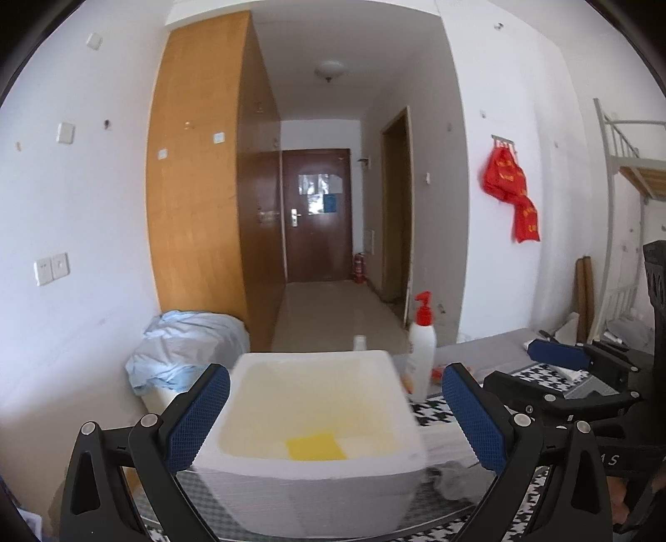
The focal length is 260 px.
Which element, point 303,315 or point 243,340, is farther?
point 303,315

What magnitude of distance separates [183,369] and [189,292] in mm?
567

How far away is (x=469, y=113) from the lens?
3.559 ft

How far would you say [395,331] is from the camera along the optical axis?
2.32 metres

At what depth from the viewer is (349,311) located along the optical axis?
110.90 inches

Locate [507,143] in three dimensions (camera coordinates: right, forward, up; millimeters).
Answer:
(1089, 1150, 925)

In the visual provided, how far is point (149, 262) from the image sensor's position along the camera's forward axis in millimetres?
1212

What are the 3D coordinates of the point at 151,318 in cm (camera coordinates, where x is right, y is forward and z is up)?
(-106.9, 121.5, -16.4)

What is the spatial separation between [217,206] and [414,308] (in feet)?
5.71

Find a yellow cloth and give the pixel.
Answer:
(316, 447)

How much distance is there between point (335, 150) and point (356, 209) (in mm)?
977

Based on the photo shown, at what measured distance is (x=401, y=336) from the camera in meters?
2.22

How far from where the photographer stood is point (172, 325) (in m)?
1.21

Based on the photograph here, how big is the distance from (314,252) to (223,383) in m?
3.81

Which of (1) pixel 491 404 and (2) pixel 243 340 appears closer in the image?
(1) pixel 491 404

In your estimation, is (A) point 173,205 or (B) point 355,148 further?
(B) point 355,148

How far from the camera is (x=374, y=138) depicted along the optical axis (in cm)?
277.8

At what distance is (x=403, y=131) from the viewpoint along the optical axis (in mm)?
2148
